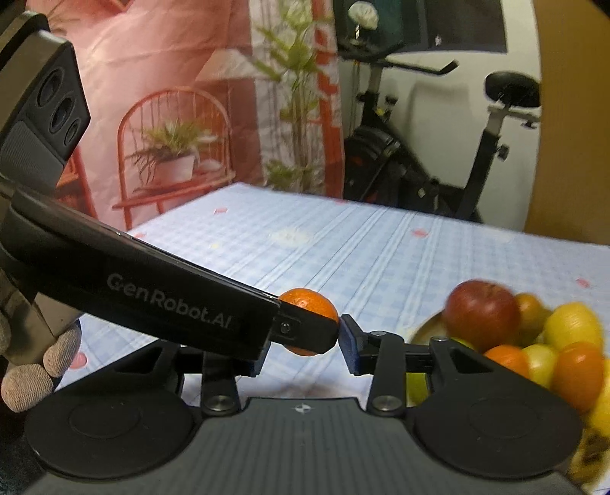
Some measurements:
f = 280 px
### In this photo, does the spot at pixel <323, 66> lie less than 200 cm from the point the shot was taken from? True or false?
true

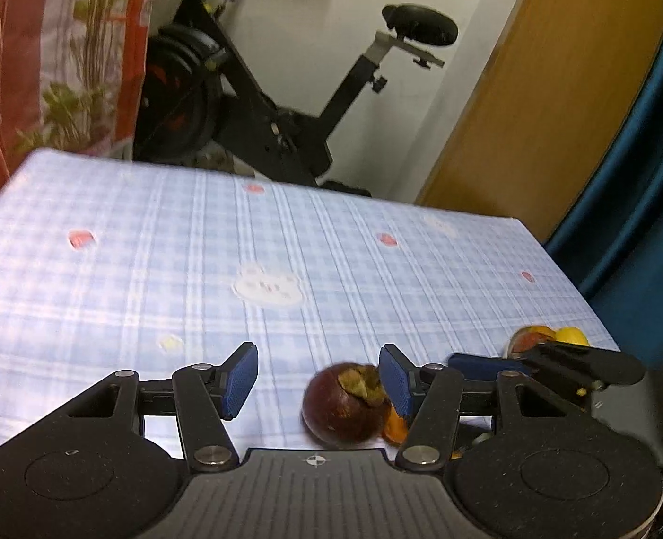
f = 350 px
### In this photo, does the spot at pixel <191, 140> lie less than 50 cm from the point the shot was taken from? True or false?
false

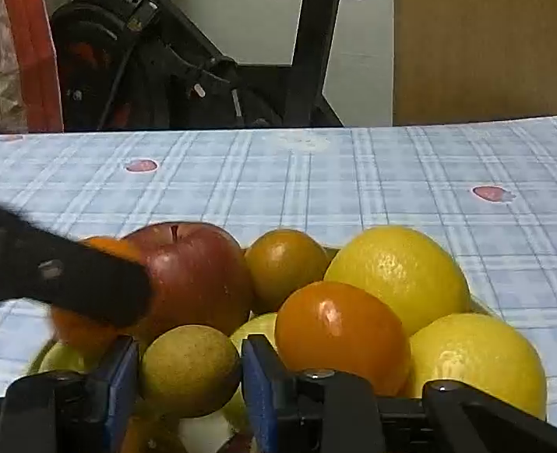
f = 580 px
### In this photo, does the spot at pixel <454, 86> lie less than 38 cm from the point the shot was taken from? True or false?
false

